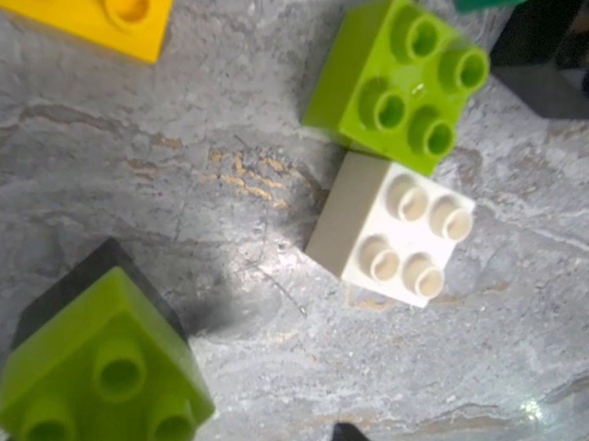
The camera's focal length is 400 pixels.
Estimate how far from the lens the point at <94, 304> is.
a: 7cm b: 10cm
a
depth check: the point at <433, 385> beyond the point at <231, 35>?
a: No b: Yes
b
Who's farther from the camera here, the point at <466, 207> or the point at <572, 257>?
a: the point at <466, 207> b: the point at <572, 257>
b
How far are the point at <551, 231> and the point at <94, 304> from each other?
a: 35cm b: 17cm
b
